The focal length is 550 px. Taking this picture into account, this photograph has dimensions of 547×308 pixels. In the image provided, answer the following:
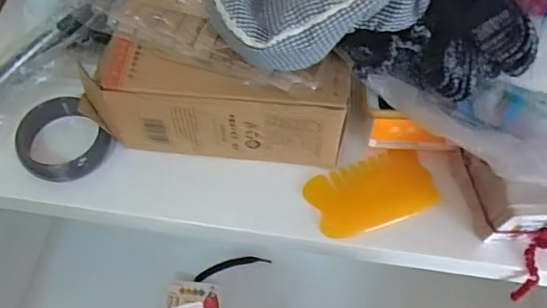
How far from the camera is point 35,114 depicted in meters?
0.41

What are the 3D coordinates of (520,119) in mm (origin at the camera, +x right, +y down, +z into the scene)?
(151, -21, 342)

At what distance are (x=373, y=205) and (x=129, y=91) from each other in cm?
19.4

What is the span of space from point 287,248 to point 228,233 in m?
0.06

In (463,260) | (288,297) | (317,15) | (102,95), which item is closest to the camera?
(317,15)

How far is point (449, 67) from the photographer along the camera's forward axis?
320 millimetres

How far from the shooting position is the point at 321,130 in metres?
0.37

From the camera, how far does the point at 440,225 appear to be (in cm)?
40.3

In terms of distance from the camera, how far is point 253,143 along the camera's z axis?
15.71 inches

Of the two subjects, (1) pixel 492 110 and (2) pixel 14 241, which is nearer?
(1) pixel 492 110

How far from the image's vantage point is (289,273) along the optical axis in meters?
0.56

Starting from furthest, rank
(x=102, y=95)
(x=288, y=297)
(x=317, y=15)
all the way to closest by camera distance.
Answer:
(x=288, y=297) > (x=102, y=95) > (x=317, y=15)

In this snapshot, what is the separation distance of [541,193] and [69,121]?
0.34m

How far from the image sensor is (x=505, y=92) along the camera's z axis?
343 millimetres

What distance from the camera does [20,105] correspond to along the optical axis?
0.40 meters

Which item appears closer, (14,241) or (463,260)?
(463,260)

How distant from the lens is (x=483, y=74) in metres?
0.33

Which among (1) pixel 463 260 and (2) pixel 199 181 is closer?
(1) pixel 463 260

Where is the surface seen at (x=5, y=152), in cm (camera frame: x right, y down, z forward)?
(-20.2, -0.1, 40.7)

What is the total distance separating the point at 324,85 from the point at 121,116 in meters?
0.14

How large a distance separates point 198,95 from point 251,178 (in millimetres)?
197

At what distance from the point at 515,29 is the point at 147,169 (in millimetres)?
321

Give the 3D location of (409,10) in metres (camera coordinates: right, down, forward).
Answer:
(0.075, -0.080, 0.310)
